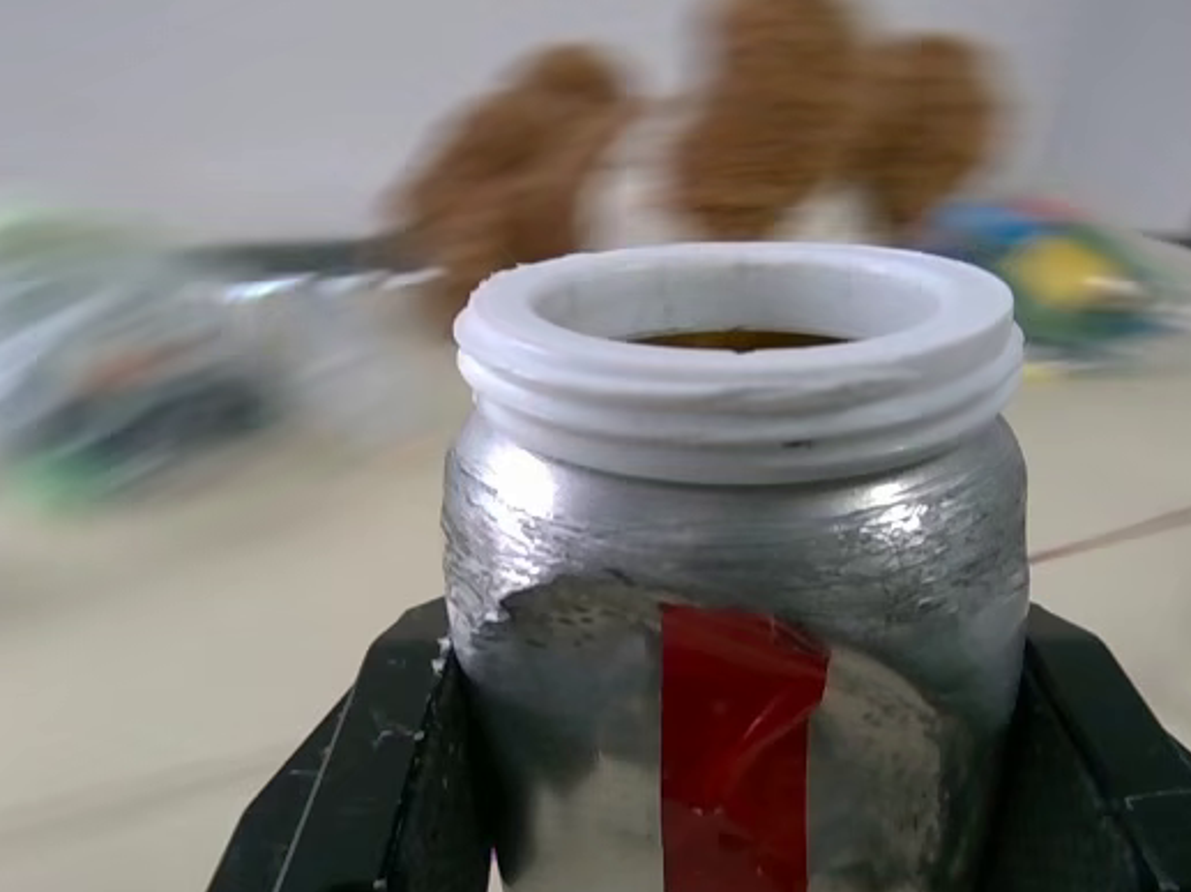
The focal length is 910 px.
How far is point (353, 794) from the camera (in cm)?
6.3
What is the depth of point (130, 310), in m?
0.28
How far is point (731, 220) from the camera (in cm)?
34.9
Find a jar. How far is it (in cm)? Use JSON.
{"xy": [738, 678], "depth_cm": 6.2}
